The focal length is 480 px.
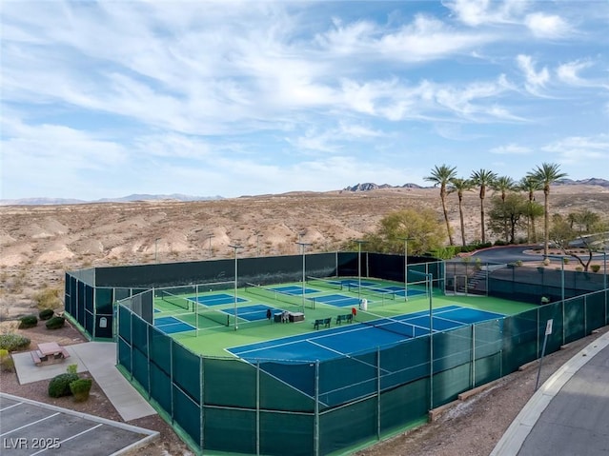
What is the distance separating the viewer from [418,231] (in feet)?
175

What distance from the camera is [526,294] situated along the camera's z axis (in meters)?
34.9

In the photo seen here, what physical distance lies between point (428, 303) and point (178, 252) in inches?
1654

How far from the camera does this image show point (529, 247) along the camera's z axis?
2419 inches

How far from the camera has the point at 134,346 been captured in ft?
60.4

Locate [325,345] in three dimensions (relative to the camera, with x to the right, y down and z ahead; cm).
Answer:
(107, 601, 2437)

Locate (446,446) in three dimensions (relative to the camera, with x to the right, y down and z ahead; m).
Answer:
(3.83, 5.89, 12.84)

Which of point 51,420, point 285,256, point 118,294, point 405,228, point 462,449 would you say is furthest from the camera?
point 405,228

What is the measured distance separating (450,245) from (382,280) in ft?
57.9

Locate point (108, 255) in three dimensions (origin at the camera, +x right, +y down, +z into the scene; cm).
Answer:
(-2620, 370, 6356)

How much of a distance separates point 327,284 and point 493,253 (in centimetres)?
2249

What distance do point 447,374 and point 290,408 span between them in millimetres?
6134

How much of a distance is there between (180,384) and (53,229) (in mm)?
74730

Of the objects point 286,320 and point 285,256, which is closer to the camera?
point 286,320

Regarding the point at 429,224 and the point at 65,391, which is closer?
the point at 65,391

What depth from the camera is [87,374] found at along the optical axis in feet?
65.2

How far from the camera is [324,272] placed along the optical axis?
4797cm

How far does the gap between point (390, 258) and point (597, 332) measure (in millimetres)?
22820

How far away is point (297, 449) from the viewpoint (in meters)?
12.3

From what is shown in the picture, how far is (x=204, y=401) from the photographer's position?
1286 cm

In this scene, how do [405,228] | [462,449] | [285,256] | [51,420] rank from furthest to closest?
[405,228]
[285,256]
[51,420]
[462,449]

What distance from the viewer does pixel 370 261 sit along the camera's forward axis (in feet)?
157

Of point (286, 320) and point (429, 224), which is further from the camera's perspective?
point (429, 224)
